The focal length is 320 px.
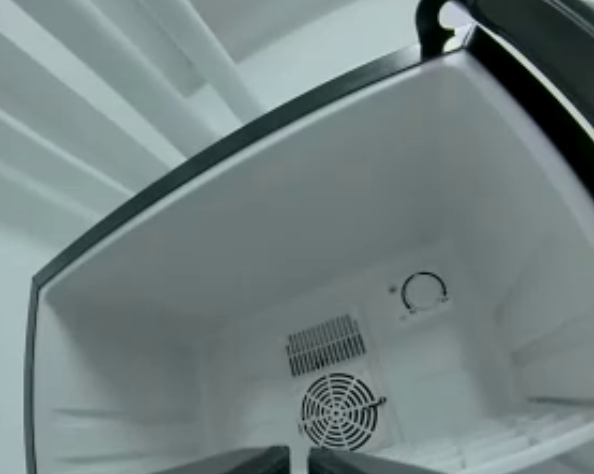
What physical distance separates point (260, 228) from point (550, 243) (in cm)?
19.1

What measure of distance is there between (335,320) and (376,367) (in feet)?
0.223

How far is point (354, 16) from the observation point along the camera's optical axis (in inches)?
47.51

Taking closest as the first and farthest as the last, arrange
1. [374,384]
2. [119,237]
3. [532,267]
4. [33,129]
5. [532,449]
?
1. [532,449]
2. [532,267]
3. [119,237]
4. [374,384]
5. [33,129]

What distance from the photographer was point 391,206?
264 mm

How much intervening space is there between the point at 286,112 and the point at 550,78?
0.457 feet

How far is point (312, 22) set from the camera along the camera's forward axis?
1319 mm

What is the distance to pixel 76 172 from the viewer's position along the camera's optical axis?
2.992 ft

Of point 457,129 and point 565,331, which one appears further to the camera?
point 457,129

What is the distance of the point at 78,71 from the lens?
0.918 meters

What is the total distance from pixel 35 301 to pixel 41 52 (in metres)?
0.997

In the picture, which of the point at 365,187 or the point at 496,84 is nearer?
the point at 496,84

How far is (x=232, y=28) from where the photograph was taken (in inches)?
61.46

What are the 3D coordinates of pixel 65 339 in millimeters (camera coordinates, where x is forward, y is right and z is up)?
(244, -210, -86)

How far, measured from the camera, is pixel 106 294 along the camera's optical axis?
26.8cm

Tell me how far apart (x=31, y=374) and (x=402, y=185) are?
1.116 ft

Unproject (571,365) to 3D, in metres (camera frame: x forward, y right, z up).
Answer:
(0.131, 0.148, -0.063)

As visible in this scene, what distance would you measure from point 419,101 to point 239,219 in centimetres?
14.4

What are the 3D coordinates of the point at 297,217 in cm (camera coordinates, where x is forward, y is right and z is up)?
(25.0, 0.0, 1.5)

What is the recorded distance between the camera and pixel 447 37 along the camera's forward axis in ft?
0.555

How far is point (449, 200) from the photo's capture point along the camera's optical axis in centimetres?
26.2

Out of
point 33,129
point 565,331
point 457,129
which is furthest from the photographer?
point 33,129

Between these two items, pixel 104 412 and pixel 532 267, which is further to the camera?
pixel 104 412
